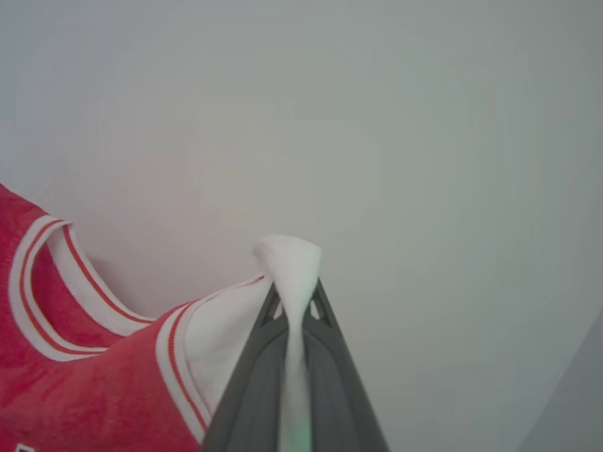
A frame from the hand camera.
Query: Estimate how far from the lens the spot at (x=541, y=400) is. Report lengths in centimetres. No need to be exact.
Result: 23 centimetres, roughly.
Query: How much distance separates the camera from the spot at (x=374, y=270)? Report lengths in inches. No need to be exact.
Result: It's about 9 inches away.
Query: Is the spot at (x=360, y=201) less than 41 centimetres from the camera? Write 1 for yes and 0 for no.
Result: 1
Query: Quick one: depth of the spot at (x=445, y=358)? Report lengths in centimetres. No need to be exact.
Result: I'd say 23 centimetres.
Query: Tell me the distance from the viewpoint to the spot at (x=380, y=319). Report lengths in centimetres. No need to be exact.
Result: Around 23 centimetres.
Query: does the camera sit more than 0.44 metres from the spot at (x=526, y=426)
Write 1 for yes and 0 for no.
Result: 0
